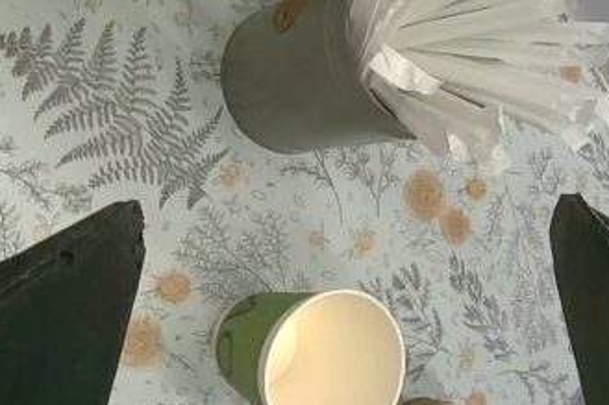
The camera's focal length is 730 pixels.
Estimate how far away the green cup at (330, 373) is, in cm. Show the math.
Physical size ≈ 10.8 cm
Edge pixels: (223, 373), (404, 373)
Size in the image = 404 - 223 = 181 px
Depth = focal length * physical size / size in the image = 730 * 10.8 / 181 = 43.6 cm
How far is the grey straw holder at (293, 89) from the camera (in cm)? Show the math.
Physical size ≈ 9.4 cm
Edge pixels: (283, 1), (326, 149)
Size in the image = sqrt((326 - 283)^2 + (149 - 1)^2) = 154 px
Depth = focal length * physical size / size in the image = 730 * 9.4 / 154 = 44.6 cm
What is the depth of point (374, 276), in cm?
54.3
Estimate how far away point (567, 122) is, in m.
0.370
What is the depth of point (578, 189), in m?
0.675
